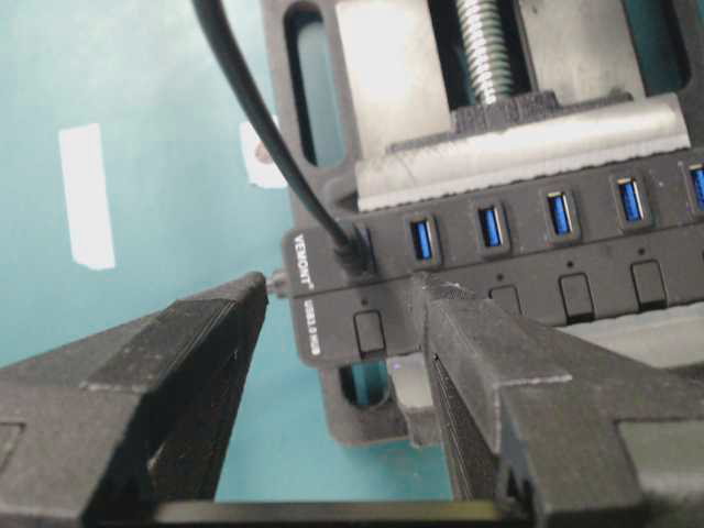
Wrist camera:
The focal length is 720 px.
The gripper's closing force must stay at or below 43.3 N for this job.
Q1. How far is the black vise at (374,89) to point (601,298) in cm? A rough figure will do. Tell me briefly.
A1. About 11 cm.

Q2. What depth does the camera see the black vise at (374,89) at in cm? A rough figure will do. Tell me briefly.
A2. About 25 cm from the camera.

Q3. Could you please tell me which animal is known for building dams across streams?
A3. The beaver

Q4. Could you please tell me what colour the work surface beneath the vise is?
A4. The work surface is teal.

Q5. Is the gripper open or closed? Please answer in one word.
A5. Open

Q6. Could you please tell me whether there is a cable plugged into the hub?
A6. Yes, a cable is plugged into the hub.

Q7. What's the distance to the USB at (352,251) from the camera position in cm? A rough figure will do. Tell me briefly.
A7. The camera is 20 cm from the USB at (352,251).

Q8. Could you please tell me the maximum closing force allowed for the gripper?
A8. The maximum closing force allowed is 43.3 N.

